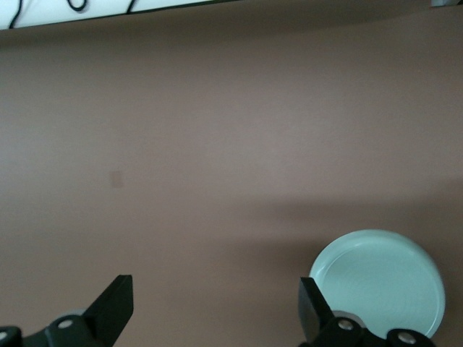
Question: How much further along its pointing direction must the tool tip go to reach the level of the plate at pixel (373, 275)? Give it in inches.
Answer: 8.2 in

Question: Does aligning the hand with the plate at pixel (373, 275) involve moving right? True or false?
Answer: true

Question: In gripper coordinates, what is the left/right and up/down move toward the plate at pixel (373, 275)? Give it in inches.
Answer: 7.9 in right, then 3.6 in down

